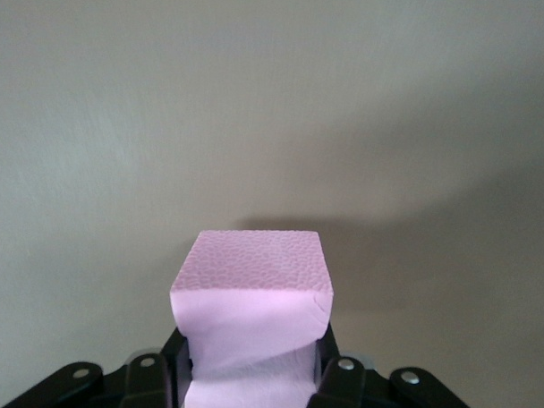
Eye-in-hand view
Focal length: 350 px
Guess how far pixel (285, 128) is from the lens. Answer in mm.
Answer: 197 mm
What's the 3D distance pixel (125, 88) to pixel (268, 55), in mm?
Answer: 81 mm
Find the distance between pixel (285, 128) and pixel (29, 405). Answer in mm.
Answer: 160 mm
Length of the straight line joining pixel (119, 207) and pixel (521, 119), in mm?
Answer: 238 mm
